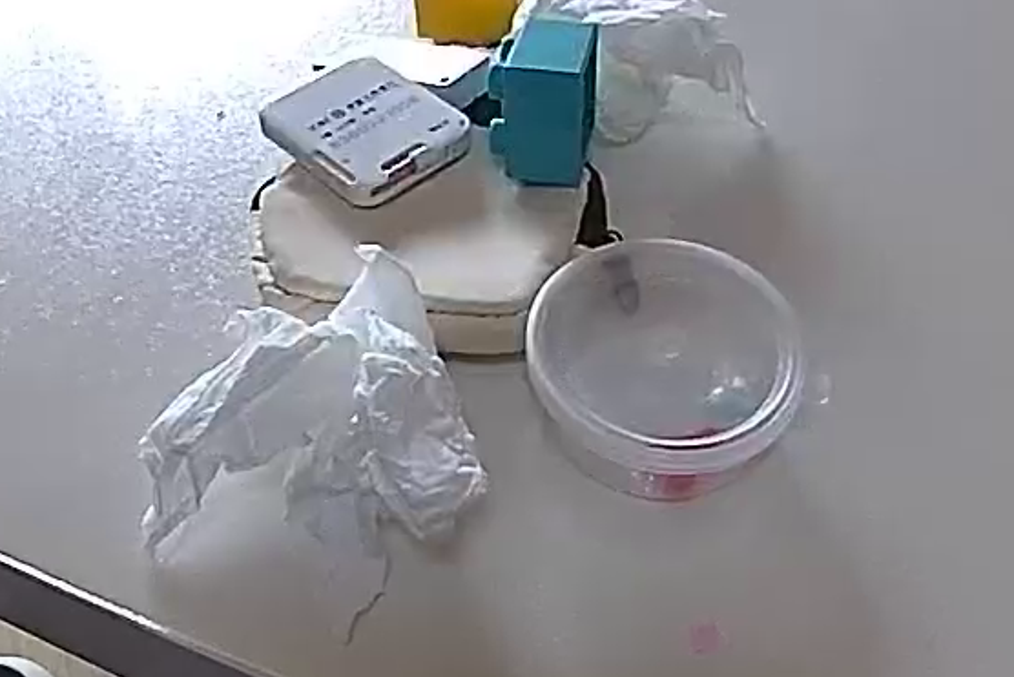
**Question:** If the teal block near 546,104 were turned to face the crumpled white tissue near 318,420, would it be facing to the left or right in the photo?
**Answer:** left

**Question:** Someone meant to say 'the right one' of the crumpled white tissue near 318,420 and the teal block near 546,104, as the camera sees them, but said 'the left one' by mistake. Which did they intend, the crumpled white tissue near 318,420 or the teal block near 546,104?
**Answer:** the teal block

